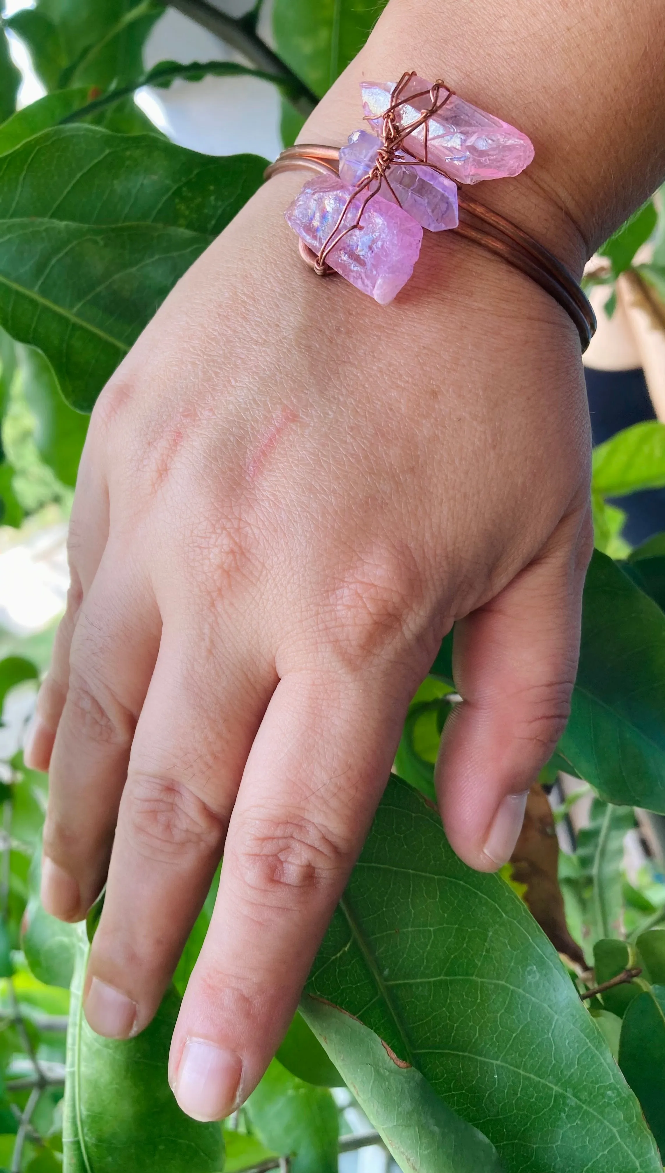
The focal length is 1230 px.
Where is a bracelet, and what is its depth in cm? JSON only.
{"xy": [415, 192], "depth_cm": 21.6}
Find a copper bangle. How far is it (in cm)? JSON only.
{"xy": [476, 232], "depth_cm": 21.9}
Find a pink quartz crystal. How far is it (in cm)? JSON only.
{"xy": [453, 133], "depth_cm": 21.1}
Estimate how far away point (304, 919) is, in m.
0.212
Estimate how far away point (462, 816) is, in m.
0.229
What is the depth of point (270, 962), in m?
0.209
